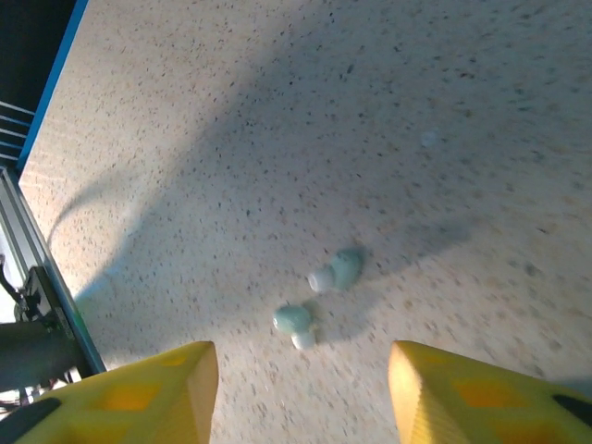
<question>Please tell me the depth of point 172,152 as seen from the camera.</question>
<answer>0.289 metres.</answer>
<question>Please tell me the depth of point 279,422 as seen from the camera.</question>
<answer>0.201 metres.</answer>
<question>Please tell me the depth of point 450,377 as seen from the camera.</question>
<answer>0.070 metres.</answer>
<question>Please tell me the depth of point 337,350 as seen from the camera.</question>
<answer>0.186 metres.</answer>
<question>Please tell me the depth of point 371,335 as seen from the camera.</question>
<answer>0.177 metres.</answer>
